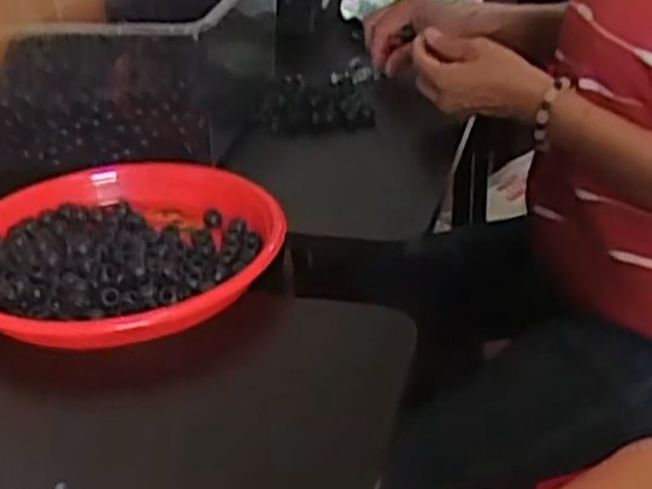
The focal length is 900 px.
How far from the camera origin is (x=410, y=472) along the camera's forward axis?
82.6 centimetres

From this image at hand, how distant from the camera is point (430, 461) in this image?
0.83m

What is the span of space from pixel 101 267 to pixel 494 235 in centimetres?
55.2

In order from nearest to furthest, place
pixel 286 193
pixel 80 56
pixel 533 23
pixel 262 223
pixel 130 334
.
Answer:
pixel 130 334 < pixel 262 223 < pixel 80 56 < pixel 286 193 < pixel 533 23

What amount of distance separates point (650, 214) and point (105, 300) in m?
0.51

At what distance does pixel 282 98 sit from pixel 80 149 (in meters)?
0.20

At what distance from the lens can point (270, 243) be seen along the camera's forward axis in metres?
0.63

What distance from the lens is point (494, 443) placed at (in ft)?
2.74

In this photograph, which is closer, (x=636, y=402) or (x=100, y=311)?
(x=100, y=311)

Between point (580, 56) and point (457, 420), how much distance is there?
0.36m

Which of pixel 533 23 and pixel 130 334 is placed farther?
pixel 533 23

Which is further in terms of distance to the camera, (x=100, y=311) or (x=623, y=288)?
(x=623, y=288)

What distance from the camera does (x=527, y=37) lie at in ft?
3.44

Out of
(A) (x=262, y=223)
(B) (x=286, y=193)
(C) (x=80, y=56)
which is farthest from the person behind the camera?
(B) (x=286, y=193)

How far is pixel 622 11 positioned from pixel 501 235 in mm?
340

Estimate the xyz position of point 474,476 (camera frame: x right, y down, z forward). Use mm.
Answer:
(140, 220, 852)

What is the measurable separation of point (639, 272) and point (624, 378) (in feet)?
0.33

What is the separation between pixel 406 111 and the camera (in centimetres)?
92.6

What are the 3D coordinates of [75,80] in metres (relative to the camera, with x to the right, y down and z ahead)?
(-0.226, -0.148, 0.802)

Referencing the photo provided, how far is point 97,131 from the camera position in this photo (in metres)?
0.77

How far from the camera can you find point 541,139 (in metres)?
0.83

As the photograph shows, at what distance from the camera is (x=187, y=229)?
689mm

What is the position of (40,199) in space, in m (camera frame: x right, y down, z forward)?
(-0.229, -0.036, 0.711)
